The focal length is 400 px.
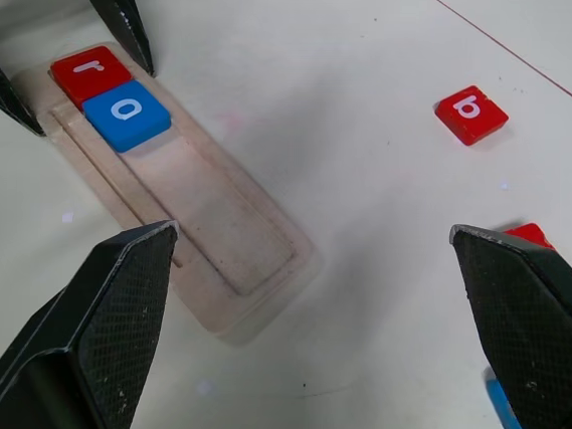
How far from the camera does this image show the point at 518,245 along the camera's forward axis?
7.7 cm

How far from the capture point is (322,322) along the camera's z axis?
0.565ft

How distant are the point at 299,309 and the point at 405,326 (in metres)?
0.048

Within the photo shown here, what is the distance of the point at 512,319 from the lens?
0.076m

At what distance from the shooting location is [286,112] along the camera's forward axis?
22.7 centimetres

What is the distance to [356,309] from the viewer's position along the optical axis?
0.176 m

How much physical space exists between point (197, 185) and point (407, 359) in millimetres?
124

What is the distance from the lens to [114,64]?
213mm

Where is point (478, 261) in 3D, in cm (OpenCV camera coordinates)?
(4.4, 1.1, 9.1)

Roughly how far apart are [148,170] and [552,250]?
170 mm

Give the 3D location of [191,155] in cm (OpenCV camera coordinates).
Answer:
(-4.8, -3.0, 20.1)

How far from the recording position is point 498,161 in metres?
0.228

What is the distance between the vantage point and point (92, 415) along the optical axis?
60 mm

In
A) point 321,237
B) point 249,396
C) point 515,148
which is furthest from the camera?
point 515,148

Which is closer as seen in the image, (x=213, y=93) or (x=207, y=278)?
(x=207, y=278)

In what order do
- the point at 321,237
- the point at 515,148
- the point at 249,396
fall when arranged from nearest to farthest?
1. the point at 249,396
2. the point at 321,237
3. the point at 515,148

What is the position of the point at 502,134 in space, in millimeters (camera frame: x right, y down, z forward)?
(130, -49, 239)

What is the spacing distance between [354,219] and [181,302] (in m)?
0.091

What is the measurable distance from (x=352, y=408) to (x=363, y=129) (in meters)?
0.145

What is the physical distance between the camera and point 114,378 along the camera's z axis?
0.066 meters

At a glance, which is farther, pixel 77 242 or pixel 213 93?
pixel 213 93

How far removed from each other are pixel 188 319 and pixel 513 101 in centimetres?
23.7

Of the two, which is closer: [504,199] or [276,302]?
[276,302]
